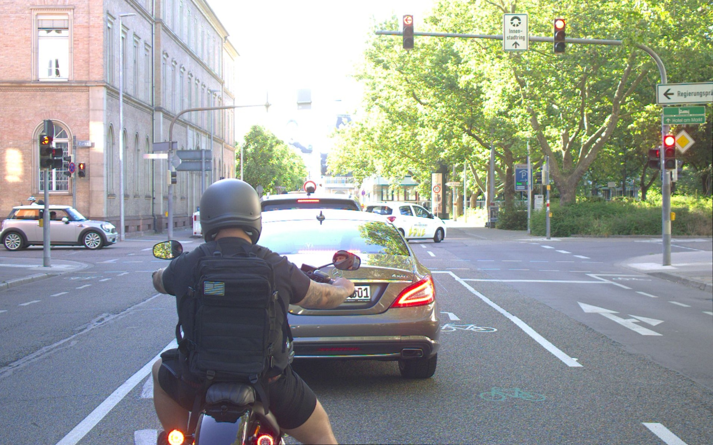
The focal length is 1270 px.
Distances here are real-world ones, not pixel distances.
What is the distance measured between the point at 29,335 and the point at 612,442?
873 centimetres

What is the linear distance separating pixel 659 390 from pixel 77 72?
135 feet

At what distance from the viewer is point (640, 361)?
12.3 meters

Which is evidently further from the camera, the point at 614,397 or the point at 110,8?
the point at 110,8

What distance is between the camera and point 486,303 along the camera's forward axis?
19250 mm

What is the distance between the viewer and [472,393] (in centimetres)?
1025

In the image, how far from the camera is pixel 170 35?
60638mm

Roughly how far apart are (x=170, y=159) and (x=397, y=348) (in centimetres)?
5202

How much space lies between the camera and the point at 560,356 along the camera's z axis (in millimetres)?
12689

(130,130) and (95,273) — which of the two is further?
(130,130)

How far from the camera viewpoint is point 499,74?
192ft

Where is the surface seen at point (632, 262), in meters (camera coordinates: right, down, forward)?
(7.15, 1.14, 32.75)

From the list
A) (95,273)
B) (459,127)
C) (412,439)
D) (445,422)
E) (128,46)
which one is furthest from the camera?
(459,127)

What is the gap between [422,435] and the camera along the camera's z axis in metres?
8.28

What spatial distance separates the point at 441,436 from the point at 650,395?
253 cm

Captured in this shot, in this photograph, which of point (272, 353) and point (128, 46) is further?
point (128, 46)

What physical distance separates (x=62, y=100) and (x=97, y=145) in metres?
2.17

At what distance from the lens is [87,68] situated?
48303 mm

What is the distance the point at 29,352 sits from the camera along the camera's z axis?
13340mm

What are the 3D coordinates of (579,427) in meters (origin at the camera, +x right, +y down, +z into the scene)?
(1.54, 1.43, 8.70)

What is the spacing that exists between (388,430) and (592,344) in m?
5.78

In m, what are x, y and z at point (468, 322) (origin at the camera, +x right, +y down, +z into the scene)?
(1.44, 1.31, 15.97)

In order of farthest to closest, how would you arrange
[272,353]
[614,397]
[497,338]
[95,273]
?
[95,273] > [497,338] > [614,397] > [272,353]
